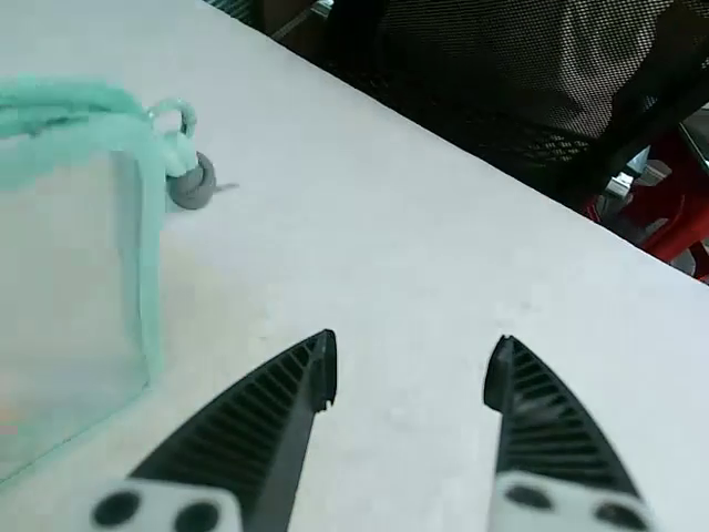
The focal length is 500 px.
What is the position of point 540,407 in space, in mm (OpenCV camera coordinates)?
(36, 30, 105)

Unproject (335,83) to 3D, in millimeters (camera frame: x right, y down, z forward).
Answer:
(-30, -169, 462)

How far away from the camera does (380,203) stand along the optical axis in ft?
1.328

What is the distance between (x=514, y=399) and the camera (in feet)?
0.357

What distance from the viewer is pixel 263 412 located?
0.331 feet

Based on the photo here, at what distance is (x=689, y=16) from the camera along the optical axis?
44.9 centimetres

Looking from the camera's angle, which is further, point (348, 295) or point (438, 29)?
point (438, 29)

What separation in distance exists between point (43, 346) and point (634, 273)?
17.52 inches

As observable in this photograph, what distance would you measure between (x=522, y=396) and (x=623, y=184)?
58.7 cm

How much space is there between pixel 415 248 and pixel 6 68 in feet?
1.123

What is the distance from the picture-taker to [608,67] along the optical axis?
519 mm

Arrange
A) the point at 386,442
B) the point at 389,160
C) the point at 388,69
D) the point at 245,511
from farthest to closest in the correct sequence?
the point at 388,69 → the point at 389,160 → the point at 386,442 → the point at 245,511

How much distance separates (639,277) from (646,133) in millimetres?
200

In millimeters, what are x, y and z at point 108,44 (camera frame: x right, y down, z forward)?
(-215, -184, 417)

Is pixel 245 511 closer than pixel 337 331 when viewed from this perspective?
Yes

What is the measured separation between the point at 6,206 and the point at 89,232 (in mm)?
53

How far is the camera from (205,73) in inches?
16.80

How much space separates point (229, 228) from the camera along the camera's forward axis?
35.7 cm

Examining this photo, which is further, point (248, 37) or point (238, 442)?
point (248, 37)

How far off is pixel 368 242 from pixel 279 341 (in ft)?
0.348

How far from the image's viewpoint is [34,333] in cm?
28.8

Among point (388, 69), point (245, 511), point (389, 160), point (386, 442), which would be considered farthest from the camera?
point (388, 69)

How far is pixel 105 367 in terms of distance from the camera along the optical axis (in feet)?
0.946
